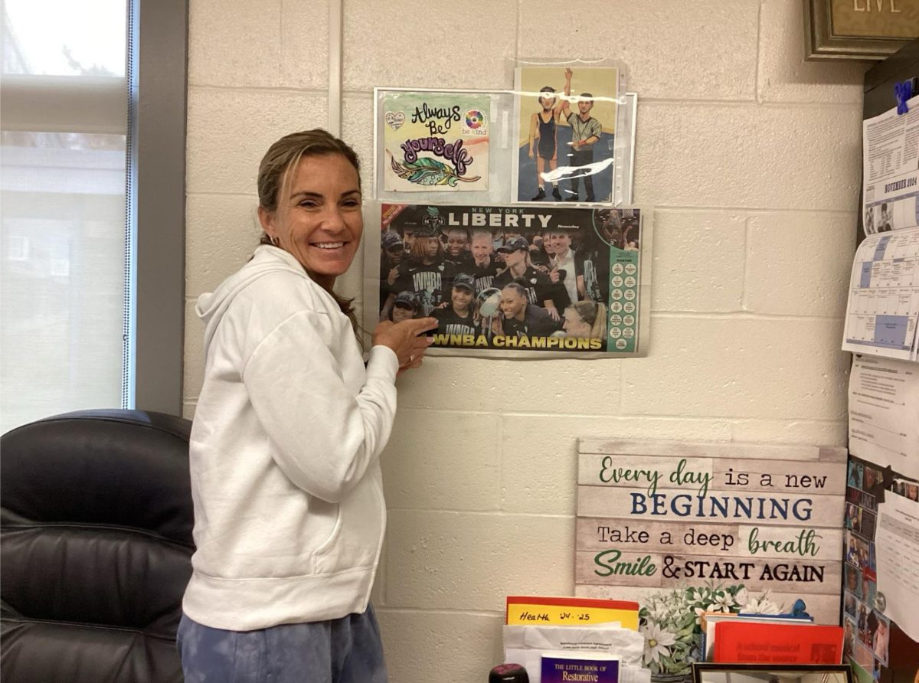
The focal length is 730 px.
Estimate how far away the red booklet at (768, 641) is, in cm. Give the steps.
Opposite edges: (713, 641), (843, 644)
True size ≈ 25.8 cm
Size in pixels = sqrt((843 - 713)^2 + (644 - 641)^2) = 130 px
Depth = focal length * true size / size in pixels = 730 * 25.8 / 130 = 144.9 cm
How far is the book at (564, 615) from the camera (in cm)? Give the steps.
Opposite edges: (505, 610), (638, 615)
True size ≈ 26.9 cm
Size in pixels = sqrt((638 - 505)^2 + (615 - 610)^2) = 133 px
Depth = focal length * true size / size in pixels = 730 * 26.9 / 133 = 147.6 cm
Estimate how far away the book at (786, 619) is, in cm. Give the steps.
Opposite edges: (702, 659), (810, 618)
True size ≈ 23.5 cm
Size in pixels = sqrt((810 - 702)^2 + (659 - 618)^2) = 116 px
Depth = focal length * true size / size in pixels = 730 * 23.5 / 116 = 147.9 cm
